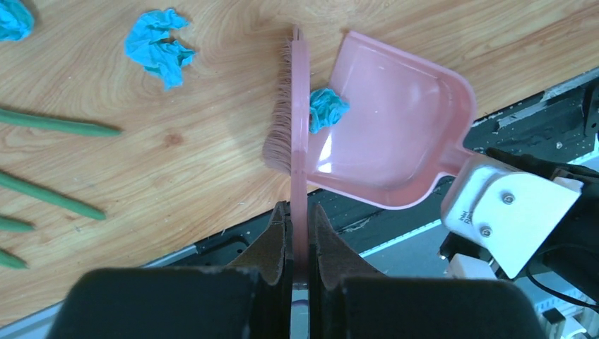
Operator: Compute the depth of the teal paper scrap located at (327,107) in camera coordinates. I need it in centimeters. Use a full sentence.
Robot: The teal paper scrap located at (327,107) is at a depth of 26.8 cm.
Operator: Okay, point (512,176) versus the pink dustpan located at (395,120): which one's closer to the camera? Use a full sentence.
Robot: In the comparison between point (512,176) and the pink dustpan located at (395,120), the closer to the camera is point (512,176).
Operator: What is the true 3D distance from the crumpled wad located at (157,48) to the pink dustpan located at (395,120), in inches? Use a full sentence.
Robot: The 3D distance between the crumpled wad located at (157,48) and the pink dustpan located at (395,120) comes to 8.3 in.
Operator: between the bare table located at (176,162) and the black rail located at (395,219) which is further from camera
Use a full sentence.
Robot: For the bare table located at (176,162) versus the black rail located at (395,219), the deeper object is the black rail.
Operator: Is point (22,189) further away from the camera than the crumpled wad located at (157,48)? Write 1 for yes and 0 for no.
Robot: 1
